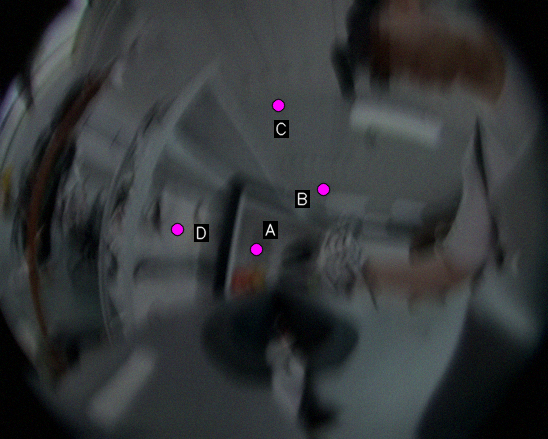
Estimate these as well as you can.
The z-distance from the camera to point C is 1.41 meters.
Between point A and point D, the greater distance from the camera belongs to point D.
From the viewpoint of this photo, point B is 3.72 meters away.
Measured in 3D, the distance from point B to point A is 3.73 meters.
